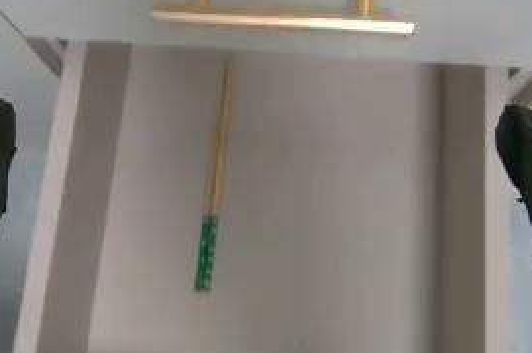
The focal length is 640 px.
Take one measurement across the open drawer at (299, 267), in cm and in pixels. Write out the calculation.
Actual size ≈ 36.9 cm
Opposite edges: (30, 254), (508, 278)
Size in pixels = √((508 − 30)² + (278 − 254)²) = 479 px
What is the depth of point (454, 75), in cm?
59.7
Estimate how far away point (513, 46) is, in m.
0.420
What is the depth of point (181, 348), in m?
0.620
